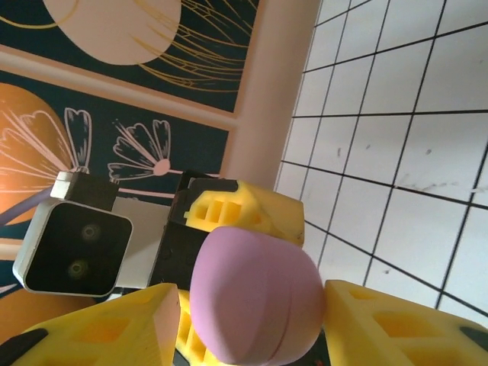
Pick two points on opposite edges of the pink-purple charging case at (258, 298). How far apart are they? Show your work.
Real size ~ 4.4 cm
Edge pixels: (190, 290), (323, 307)
Apparent size = sqrt((323 - 190)**2 + (307 - 290)**2) = 134 px
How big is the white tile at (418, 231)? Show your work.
Real size ~ 9.4 cm
Edge pixels: (407, 271), (429, 197)
Apparent size = sqrt((429 - 407)**2 + (271 - 197)**2) = 77 px
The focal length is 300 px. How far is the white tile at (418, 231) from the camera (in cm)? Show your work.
Distance from the camera = focal length * real size / apparent size = 300 * 9.4 / 77 = 36.6 cm
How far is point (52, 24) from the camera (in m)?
0.553
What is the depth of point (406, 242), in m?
0.376
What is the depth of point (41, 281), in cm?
13.4
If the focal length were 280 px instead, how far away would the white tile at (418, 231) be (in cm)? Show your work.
Distance from the camera = focal length * real size / apparent size = 280 * 9.4 / 77 = 34.2 cm
